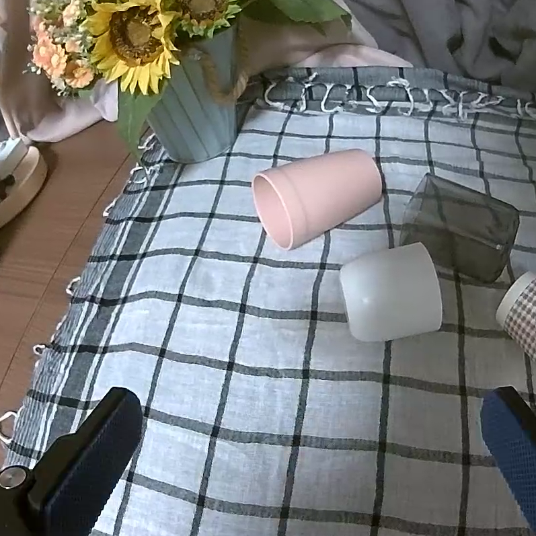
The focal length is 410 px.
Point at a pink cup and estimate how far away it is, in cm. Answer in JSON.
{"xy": [317, 197], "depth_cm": 34.4}
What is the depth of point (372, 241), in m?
0.384
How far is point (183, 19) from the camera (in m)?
0.286
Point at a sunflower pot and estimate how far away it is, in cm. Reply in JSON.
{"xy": [196, 113], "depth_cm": 42.1}
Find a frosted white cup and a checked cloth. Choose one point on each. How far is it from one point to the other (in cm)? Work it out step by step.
Frosted white cup: pixel (392, 292), depth ≈ 27.7 cm
Checked cloth: pixel (283, 422), depth ≈ 28.2 cm
Offset in the image plane ≈ 12.0 cm
Depth offset = 28.2 - 27.7 = 0.5 cm
Straight-line distance = √(offset in the image plane² + depth offset²) = √(12.0² + 0.5²) = 12.0 cm
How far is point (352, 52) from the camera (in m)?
0.522
